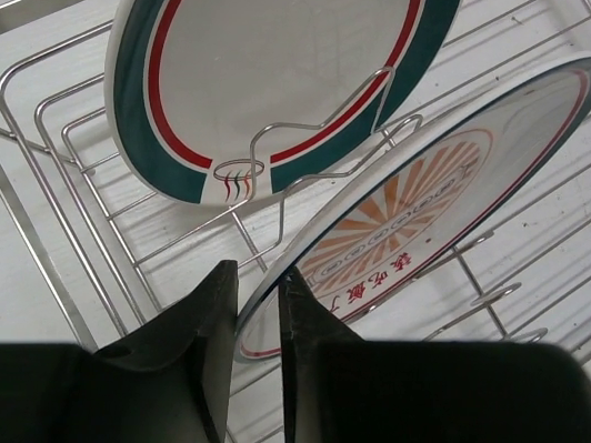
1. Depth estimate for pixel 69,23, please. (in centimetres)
About 27.5 cm.
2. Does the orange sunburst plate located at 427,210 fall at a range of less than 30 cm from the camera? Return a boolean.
True
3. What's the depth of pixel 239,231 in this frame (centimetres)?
Somewhere near 27.8 cm.
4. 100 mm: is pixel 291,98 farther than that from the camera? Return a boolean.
True
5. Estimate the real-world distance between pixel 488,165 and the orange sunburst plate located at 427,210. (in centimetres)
Roughly 3.2 cm.
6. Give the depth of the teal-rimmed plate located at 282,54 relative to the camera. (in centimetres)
I'd estimate 19.7 cm.
